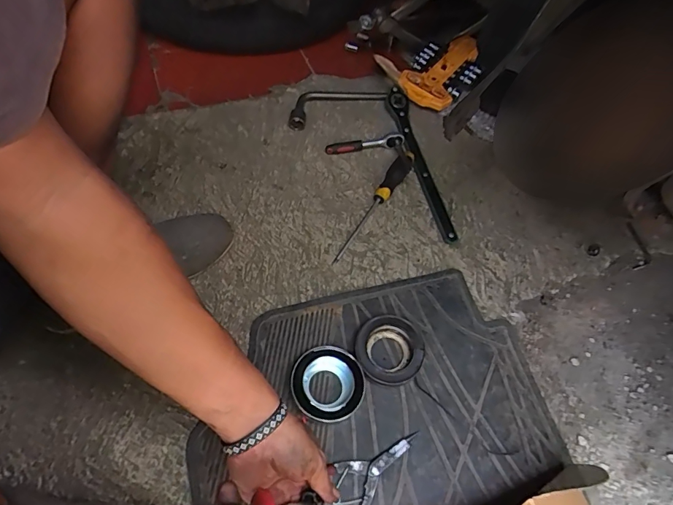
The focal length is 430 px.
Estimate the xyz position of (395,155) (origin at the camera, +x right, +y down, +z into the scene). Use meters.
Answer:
(0.109, -0.177, 0.789)

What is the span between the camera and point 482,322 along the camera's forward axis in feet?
2.144

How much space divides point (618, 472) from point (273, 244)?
1.866ft

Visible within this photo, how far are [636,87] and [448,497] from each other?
0.574 meters

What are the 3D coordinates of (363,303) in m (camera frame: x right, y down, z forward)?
(0.040, 0.076, 0.644)

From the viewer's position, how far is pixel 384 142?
0.798 metres

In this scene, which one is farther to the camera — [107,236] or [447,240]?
[447,240]

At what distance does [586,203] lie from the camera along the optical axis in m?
0.758

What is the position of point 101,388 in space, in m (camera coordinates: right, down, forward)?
(-0.291, 0.168, 0.534)

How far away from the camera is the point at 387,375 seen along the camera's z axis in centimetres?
57.2

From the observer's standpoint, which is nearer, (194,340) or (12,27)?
(12,27)

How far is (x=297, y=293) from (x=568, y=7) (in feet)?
1.569

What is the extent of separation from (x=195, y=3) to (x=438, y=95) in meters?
0.478

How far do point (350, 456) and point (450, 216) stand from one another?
0.421m

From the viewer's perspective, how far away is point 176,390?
34.9 centimetres

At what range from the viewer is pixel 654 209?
717 millimetres

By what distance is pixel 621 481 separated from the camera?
1.824 feet

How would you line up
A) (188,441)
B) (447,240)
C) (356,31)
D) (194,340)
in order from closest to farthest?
(194,340) < (188,441) < (447,240) < (356,31)

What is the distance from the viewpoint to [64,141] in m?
0.292

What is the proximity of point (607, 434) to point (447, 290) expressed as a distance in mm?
283

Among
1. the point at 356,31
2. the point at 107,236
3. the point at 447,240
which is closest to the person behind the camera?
the point at 107,236

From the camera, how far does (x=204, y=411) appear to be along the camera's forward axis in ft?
1.190

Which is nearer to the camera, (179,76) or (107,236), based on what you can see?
(107,236)
